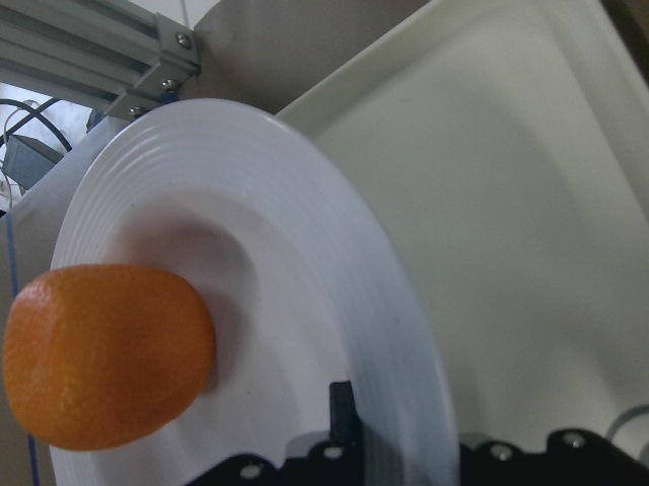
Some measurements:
* **lateral and vertical fingertip move to the orange:** left: 9 cm, up: 2 cm
